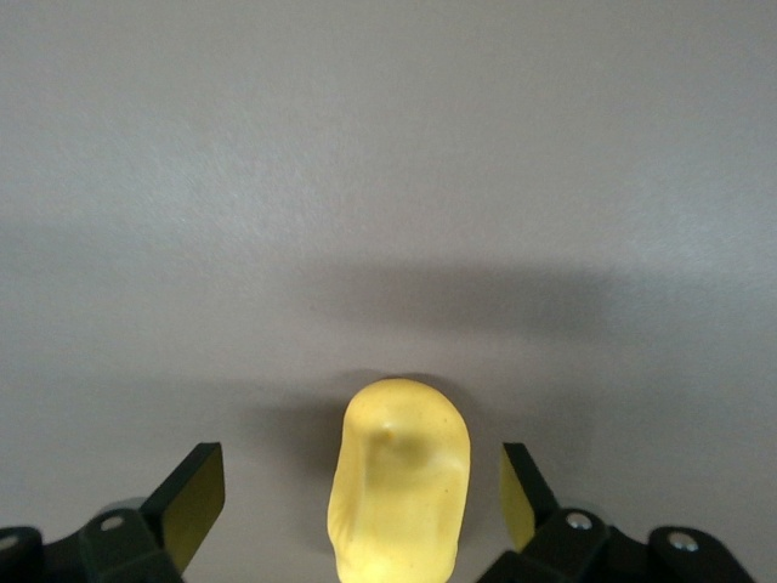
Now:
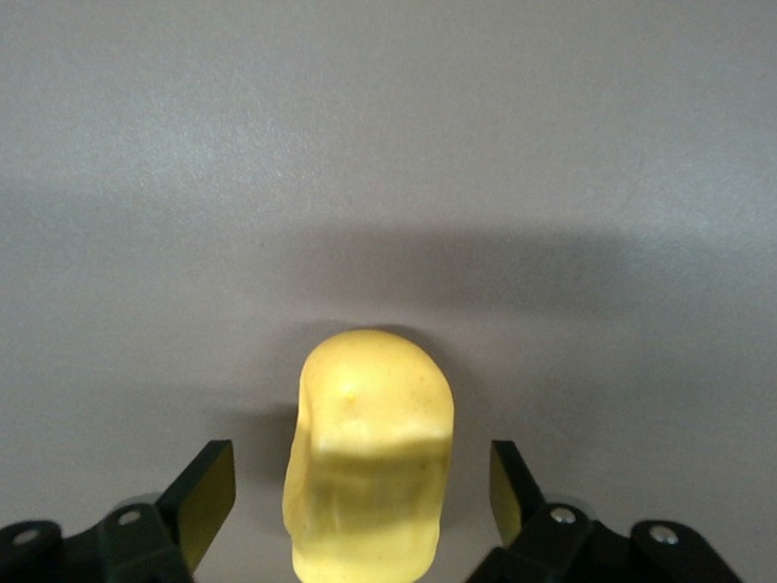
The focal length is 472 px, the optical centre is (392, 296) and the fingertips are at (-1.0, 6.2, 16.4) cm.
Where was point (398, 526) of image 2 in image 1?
[426, 540]
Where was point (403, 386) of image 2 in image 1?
[431, 426]
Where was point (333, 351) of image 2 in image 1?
[374, 397]
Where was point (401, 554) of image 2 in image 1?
[428, 563]
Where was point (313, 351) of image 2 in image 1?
[357, 395]
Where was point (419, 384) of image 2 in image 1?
[443, 424]
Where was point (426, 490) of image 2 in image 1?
[449, 510]
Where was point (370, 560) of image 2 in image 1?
[404, 568]
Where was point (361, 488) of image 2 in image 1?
[395, 508]
